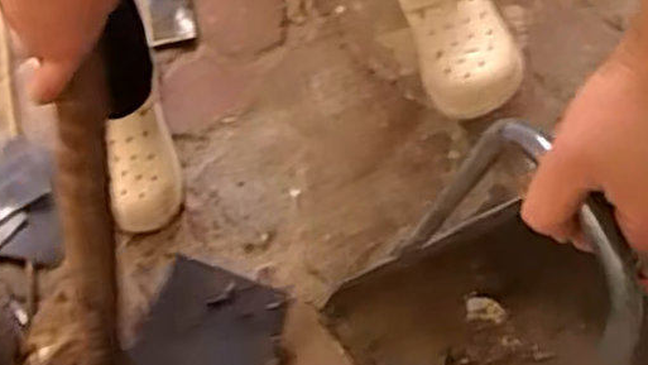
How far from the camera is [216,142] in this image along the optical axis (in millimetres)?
1001

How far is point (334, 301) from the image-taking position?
36.60 inches

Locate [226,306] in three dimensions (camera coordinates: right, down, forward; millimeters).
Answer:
(-104, 132, 928)

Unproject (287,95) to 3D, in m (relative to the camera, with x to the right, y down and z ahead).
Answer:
(-0.043, -0.102, 1.028)

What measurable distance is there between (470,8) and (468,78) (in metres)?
0.088

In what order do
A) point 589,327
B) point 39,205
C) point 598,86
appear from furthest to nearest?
point 39,205, point 589,327, point 598,86

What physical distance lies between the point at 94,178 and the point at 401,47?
478mm

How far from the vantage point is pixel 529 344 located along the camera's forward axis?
88.7 cm

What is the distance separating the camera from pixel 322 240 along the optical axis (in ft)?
3.121

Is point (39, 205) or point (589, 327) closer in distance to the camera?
point (589, 327)

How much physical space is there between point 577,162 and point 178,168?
2.148ft

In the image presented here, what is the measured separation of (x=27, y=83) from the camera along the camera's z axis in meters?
1.034

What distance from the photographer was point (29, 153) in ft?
3.272

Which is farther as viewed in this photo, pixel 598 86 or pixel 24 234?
pixel 24 234

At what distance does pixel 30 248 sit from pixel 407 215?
413mm

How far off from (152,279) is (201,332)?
0.078 meters

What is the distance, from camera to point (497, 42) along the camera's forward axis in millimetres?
949

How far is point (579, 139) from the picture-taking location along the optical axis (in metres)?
0.392

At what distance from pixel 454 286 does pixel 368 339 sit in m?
0.107

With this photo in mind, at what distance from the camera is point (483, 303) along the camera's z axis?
90.5 cm

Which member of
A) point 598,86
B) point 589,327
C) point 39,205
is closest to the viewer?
point 598,86

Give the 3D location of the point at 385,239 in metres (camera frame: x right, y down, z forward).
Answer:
(0.067, 0.062, 0.945)
